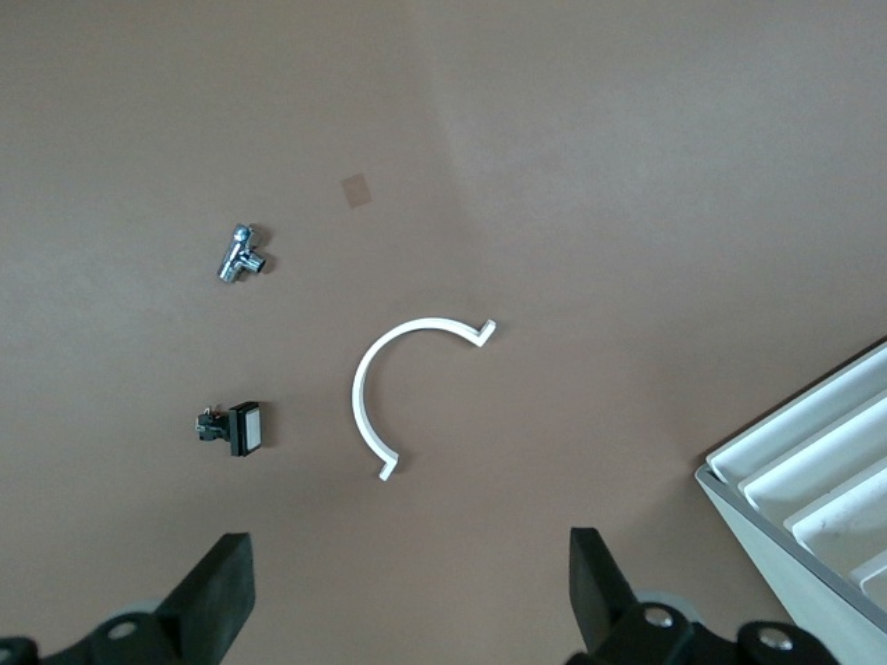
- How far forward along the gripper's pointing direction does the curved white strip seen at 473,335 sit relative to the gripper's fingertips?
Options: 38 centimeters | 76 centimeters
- 38 centimeters
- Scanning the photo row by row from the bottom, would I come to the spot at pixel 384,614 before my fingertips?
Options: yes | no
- yes
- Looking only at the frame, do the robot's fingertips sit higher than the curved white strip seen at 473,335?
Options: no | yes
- no
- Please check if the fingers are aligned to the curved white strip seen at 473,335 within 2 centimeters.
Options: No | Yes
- No
